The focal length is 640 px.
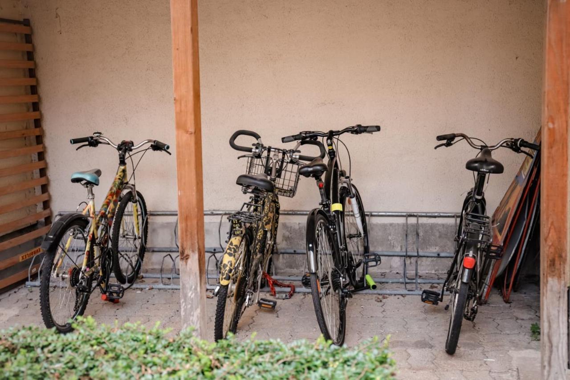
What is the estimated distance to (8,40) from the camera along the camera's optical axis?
5.60 meters

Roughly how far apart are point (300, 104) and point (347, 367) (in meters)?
3.57

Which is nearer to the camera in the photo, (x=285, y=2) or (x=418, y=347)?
(x=418, y=347)

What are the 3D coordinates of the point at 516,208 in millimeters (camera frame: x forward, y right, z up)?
(4539, 1641, -133)

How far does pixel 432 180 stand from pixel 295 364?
3.53 m

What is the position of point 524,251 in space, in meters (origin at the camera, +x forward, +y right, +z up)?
(4.75, 1.78, -0.46)

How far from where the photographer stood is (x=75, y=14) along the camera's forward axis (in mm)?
5793

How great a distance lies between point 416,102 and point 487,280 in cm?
165

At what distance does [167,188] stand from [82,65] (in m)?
1.36

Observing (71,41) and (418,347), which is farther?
(71,41)

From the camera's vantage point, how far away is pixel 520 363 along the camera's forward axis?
12.9 ft

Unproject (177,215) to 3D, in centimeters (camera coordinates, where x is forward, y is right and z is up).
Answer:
(587, -99, -24)

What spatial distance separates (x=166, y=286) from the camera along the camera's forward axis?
546 cm

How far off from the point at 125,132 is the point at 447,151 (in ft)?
9.50

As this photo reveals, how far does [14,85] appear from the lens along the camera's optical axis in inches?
221

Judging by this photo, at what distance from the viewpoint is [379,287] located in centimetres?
534

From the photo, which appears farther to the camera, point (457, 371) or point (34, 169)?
point (34, 169)

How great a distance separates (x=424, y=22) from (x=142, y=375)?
405cm

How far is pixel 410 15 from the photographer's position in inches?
211

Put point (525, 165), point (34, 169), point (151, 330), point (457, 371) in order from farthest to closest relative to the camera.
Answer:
1. point (34, 169)
2. point (525, 165)
3. point (457, 371)
4. point (151, 330)

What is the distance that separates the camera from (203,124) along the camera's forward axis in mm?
5711

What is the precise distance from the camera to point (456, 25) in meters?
5.32

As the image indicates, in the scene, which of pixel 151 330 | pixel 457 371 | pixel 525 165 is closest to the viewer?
pixel 151 330
